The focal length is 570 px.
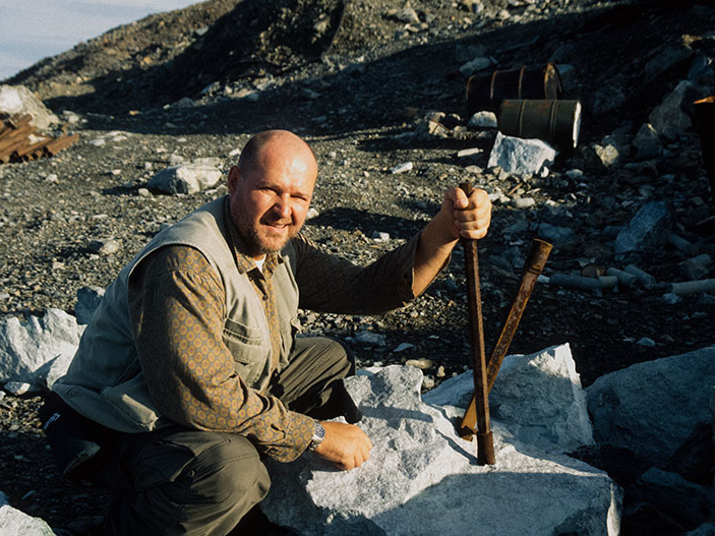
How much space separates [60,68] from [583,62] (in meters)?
20.4

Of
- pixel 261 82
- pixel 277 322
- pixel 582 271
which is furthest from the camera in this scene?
pixel 261 82

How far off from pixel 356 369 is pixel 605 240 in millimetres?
2961

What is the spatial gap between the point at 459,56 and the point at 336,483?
32.5 feet

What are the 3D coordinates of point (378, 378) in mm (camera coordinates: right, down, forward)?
(91, 477, 2463)

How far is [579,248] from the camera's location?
4.92 meters

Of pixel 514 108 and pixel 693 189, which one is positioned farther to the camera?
pixel 514 108

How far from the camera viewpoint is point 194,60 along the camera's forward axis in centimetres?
1538

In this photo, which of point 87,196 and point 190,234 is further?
point 87,196

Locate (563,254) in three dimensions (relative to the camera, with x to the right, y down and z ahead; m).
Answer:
(1.73, -0.11, 4.86)

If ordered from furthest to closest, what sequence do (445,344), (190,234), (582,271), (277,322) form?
(582,271) > (445,344) > (277,322) > (190,234)

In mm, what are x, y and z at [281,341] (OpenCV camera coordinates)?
(-316, 303, 2356)

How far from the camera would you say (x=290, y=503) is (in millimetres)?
2081

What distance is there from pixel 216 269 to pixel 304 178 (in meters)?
0.50

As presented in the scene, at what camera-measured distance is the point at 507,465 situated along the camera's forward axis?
209 cm

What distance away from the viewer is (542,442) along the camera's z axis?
2.29m

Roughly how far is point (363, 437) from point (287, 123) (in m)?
8.63

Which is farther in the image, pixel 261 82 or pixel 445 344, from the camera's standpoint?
pixel 261 82

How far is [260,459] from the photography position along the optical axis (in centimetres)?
208

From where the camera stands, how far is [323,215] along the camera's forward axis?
5.65 metres

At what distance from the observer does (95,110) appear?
49.6 ft

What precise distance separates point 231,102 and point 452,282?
8.97m

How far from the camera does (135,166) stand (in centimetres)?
770
